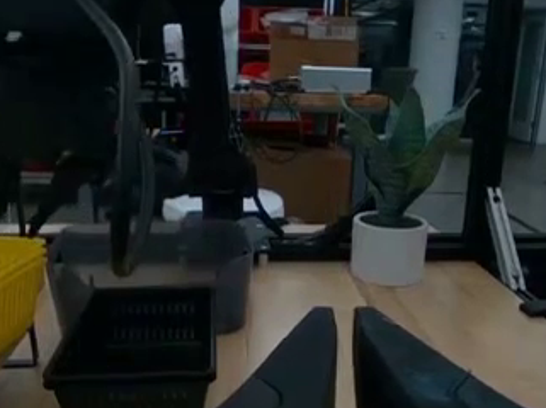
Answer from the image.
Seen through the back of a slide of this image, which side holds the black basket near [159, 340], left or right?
right

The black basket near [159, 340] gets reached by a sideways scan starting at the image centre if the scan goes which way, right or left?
left

